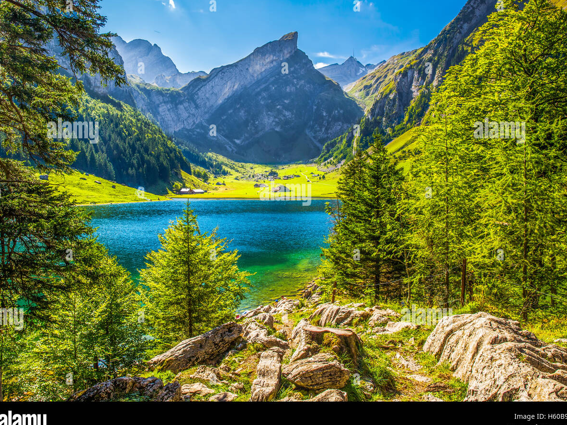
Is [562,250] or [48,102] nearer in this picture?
[48,102]

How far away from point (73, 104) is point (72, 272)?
6.28 m

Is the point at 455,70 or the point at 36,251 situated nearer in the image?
the point at 36,251

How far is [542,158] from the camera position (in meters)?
11.1

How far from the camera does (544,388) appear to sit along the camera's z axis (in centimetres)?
571

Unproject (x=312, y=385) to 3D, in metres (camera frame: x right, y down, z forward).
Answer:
(0.87, 5.10, 7.53)

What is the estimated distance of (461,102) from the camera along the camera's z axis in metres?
16.5

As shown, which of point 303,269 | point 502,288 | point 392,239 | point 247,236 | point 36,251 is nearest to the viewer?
point 36,251

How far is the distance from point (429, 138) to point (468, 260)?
8254 mm

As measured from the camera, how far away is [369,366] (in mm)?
9134

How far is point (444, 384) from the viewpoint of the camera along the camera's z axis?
7.83 meters

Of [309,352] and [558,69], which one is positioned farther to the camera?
[558,69]

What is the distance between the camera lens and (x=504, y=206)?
11.6 meters

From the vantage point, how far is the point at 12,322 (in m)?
8.62

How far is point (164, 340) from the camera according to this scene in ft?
55.5

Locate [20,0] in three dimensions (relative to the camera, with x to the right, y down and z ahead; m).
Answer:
(-9.25, -7.45, 9.28)

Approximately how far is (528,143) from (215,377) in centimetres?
1608

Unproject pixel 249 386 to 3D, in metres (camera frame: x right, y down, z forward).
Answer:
(-1.20, 6.12, 9.02)

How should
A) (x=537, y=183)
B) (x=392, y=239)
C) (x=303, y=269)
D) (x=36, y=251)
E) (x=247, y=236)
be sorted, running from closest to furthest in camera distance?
(x=36, y=251) < (x=537, y=183) < (x=392, y=239) < (x=303, y=269) < (x=247, y=236)

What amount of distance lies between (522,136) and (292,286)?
33.5 m

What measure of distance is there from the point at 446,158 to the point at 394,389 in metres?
12.3

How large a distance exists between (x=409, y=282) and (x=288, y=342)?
38.5 feet

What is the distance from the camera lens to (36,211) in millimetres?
8422
